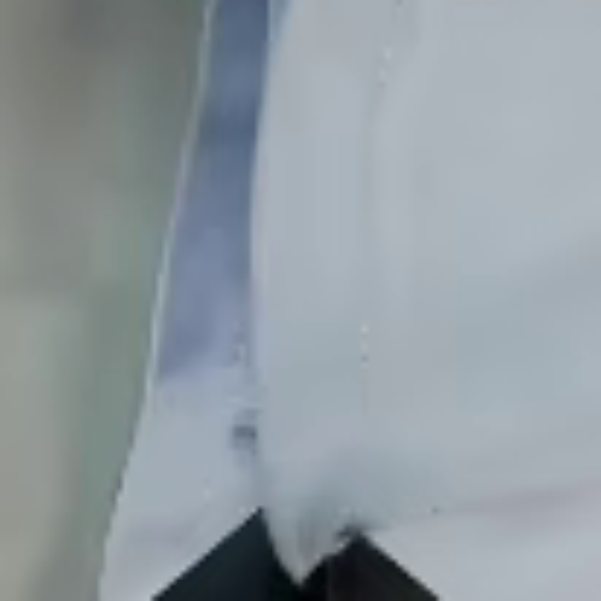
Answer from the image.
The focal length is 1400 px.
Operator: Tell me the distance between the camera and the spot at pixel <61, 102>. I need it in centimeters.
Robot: 17.8
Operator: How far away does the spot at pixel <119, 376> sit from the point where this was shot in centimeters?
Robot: 19.6
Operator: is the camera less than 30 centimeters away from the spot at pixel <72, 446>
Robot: yes
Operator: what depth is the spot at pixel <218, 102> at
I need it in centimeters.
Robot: 18.5
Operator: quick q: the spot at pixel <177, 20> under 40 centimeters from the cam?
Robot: yes
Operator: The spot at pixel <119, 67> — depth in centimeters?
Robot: 17.9
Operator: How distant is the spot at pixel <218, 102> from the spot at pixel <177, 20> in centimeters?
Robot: 1.2
